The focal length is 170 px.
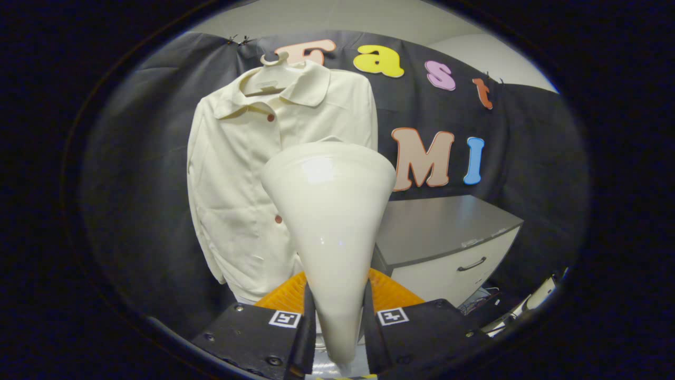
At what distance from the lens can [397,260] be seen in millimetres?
293

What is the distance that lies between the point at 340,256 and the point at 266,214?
0.748ft

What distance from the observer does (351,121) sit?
10.50 inches

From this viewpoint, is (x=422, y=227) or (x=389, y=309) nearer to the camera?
(x=389, y=309)

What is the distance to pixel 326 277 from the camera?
0.096 m

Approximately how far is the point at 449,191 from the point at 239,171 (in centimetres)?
86.5

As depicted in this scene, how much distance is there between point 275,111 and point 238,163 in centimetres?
12.0

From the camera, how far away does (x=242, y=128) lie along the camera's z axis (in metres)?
0.237

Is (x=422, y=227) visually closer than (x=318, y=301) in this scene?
No

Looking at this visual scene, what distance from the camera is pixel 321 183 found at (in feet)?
0.340

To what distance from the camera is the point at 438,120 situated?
616 mm

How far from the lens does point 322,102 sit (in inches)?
9.64

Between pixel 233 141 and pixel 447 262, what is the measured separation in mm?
523

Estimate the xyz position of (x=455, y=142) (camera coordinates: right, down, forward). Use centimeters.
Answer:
(55.1, -29.4, 65.6)

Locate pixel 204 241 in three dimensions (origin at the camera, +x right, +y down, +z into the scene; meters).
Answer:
(-0.313, 0.122, 0.274)

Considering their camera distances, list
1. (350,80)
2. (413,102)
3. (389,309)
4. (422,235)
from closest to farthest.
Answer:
1. (389,309)
2. (350,80)
3. (422,235)
4. (413,102)

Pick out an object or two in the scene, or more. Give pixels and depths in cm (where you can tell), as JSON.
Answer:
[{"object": "pale hanger", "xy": [274, 60]}, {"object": "white cabinet", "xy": [453, 258], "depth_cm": 30.5}]

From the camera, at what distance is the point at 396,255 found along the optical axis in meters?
0.310
